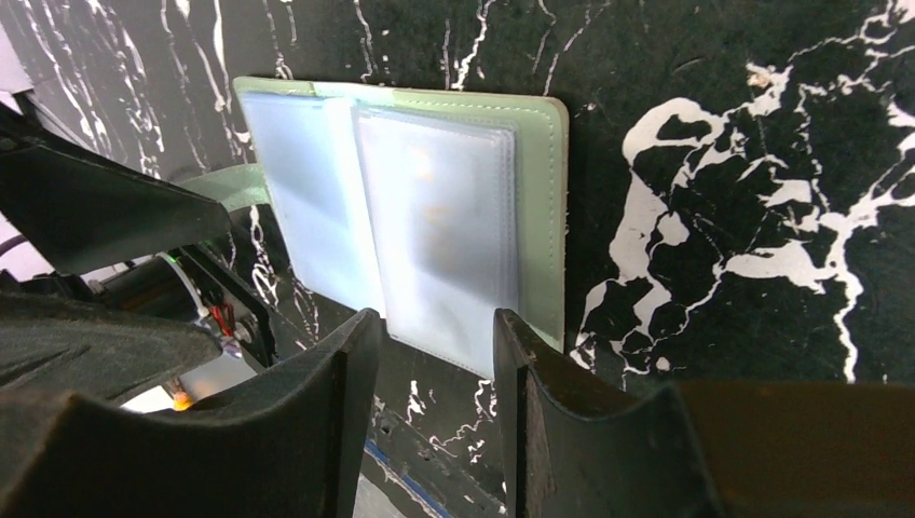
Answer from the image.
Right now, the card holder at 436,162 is 49 mm from the gripper tips.
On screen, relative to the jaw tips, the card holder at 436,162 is higher.
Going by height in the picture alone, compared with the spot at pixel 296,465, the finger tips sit higher.
